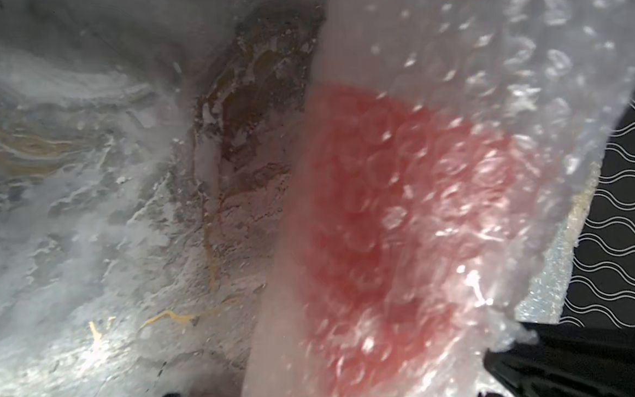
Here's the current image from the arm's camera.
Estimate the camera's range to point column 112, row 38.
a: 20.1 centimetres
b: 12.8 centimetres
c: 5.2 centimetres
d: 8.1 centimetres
b: 12.8 centimetres
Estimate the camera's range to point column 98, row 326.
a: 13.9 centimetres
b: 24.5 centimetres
a: 13.9 centimetres
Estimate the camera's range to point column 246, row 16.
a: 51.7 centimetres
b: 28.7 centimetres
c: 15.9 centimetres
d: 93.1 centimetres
c: 15.9 centimetres
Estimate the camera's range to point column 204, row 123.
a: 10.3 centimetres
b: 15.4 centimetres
b: 15.4 centimetres
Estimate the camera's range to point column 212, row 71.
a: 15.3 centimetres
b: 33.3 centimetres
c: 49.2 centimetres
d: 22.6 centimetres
a: 15.3 centimetres
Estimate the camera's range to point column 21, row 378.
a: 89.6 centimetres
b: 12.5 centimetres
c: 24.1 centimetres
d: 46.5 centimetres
b: 12.5 centimetres
